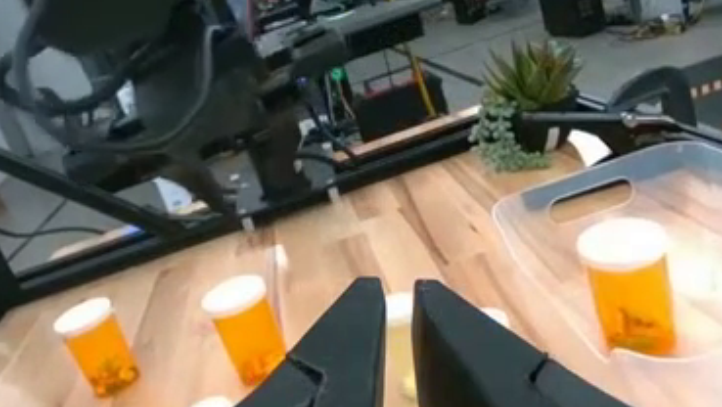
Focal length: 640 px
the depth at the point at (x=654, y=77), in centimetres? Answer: 69.4 centimetres.
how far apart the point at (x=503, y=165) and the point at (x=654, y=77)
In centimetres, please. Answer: 19.6 centimetres.
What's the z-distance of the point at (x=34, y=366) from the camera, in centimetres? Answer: 58.3 centimetres.
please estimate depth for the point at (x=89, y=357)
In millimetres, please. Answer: 489 millimetres.
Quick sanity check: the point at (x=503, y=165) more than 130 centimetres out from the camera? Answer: No.
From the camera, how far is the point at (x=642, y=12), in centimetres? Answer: 441.6 centimetres.
